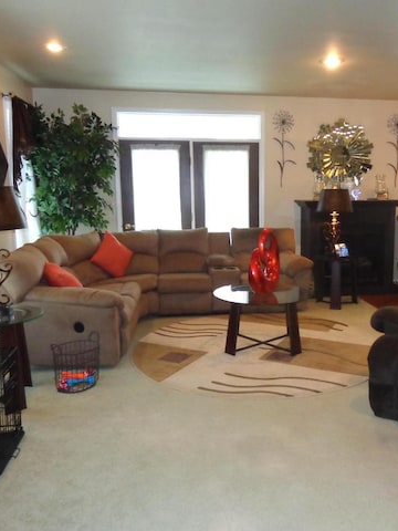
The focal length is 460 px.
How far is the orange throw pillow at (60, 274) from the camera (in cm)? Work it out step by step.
Opposite edges: (43, 276), (80, 281)
Actual span ≈ 30.6 cm
Span in the image = √((80 - 43)² + (281 - 276)²) = 37 px
Depth = focal length · actual span / span in the image = 460 · 30.6 / 37 = 380.4 cm
